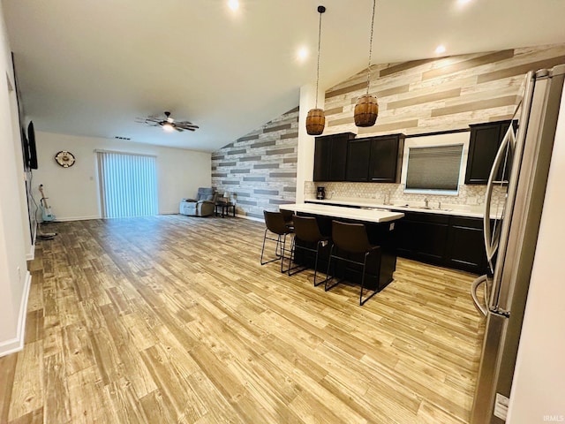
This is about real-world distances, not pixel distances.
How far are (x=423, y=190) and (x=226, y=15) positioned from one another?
4147mm

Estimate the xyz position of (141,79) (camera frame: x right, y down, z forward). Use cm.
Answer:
(-262, -246, 420)

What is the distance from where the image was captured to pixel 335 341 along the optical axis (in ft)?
5.99

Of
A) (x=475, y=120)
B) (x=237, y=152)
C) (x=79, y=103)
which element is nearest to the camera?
(x=475, y=120)

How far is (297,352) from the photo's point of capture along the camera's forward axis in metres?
1.70

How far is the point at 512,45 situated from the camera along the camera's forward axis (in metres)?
3.22

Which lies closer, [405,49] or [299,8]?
[299,8]

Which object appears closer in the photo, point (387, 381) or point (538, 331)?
point (538, 331)

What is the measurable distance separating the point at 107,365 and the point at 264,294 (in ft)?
4.66

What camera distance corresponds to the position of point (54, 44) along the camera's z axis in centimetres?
322

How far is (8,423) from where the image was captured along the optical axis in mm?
1141

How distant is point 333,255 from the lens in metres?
2.90

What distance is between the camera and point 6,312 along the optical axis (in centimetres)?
159

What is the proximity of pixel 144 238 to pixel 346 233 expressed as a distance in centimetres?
436

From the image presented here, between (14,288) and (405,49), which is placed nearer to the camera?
(14,288)

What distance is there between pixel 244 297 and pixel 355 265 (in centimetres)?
141

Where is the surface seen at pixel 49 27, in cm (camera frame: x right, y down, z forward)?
(-305, -241, 296)

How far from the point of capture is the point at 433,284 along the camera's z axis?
2.94 m

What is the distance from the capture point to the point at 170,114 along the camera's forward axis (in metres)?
5.64

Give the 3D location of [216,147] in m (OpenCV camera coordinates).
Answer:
(-2.50, -2.44, 8.59)

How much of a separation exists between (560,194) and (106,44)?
5003 millimetres

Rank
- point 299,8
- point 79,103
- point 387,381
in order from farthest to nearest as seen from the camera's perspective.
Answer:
point 79,103 → point 299,8 → point 387,381

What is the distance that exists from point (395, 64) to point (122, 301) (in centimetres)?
570
